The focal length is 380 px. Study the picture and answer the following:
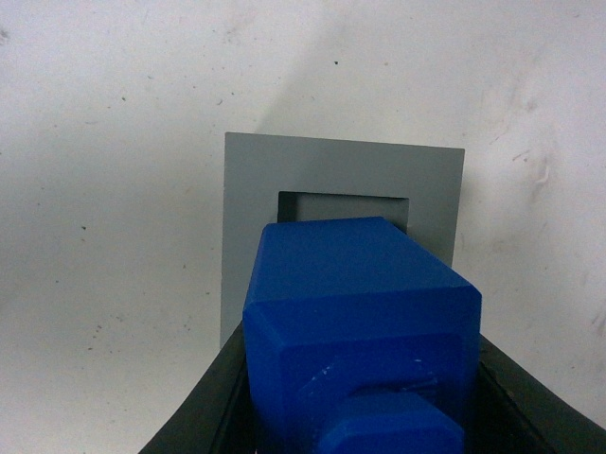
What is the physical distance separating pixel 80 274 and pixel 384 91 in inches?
7.80

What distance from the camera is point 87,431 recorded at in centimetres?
22.0

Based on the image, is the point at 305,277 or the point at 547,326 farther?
the point at 547,326

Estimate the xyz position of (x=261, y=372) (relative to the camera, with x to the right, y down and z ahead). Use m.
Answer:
(-0.008, 0.026, 0.070)

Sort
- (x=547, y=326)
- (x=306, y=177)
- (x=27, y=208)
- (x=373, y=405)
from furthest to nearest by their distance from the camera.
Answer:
(x=547, y=326) → (x=27, y=208) → (x=306, y=177) → (x=373, y=405)

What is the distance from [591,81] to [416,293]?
239mm

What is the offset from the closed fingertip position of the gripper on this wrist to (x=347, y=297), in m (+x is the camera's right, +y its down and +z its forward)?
(0.000, -0.010, -0.031)

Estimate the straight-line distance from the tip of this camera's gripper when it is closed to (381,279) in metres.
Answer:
0.03

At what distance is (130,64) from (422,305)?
0.650ft

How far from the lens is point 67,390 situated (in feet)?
0.71

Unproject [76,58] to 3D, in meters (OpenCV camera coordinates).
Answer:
(-0.118, -0.090, 0.194)

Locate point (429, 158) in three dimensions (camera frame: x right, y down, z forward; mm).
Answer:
(48, -28, 143)

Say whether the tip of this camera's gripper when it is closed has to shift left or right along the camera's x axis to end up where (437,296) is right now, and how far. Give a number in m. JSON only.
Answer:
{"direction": "right", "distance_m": 0.017}

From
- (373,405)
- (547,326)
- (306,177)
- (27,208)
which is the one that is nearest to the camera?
(373,405)

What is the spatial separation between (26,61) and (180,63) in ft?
0.25

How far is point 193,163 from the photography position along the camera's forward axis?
0.680 ft

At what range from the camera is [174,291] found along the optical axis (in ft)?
0.71

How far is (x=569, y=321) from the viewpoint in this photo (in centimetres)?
24.7

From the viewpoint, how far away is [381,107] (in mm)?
212

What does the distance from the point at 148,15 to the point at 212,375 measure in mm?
196

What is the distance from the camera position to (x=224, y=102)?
0.671ft

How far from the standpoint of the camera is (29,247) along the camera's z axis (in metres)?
0.20

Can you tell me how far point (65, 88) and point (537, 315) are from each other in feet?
1.02

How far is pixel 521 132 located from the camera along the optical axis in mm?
222

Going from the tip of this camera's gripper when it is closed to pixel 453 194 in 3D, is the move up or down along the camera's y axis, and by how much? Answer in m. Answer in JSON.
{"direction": "up", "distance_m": 0.037}

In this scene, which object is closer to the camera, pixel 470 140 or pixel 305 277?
pixel 305 277
